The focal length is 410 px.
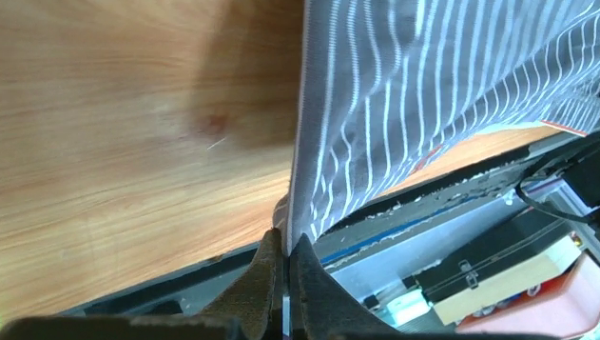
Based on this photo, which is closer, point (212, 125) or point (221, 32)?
point (221, 32)

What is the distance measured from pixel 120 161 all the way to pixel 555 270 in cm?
91.6

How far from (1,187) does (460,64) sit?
0.155 meters

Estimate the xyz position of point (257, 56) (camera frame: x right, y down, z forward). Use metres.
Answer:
(-0.012, -0.031, 0.113)

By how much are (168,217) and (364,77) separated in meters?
0.093

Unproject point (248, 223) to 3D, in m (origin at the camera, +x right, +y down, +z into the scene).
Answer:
(-0.026, 0.027, 0.208)

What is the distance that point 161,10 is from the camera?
8.7cm

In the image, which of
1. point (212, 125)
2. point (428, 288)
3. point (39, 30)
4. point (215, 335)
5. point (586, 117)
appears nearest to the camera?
point (215, 335)

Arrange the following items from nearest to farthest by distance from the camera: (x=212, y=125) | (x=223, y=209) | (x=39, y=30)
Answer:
(x=39, y=30) < (x=212, y=125) < (x=223, y=209)

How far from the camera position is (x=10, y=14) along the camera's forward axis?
0.073m

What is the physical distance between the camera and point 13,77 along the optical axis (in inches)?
3.27

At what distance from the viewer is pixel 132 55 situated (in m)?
0.093

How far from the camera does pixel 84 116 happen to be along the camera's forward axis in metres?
0.100

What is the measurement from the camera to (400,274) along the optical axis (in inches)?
30.51

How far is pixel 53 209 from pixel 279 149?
8.0cm

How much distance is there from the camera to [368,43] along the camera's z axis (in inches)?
4.93

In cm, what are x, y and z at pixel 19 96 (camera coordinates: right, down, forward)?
(-6.0, -1.6, 8.7)

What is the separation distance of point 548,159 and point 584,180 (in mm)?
79

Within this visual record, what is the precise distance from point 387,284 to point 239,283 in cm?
78.0

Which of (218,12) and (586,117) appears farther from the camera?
(586,117)

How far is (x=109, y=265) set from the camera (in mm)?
173

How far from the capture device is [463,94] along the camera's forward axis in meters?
0.173

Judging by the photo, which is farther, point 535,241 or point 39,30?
point 535,241
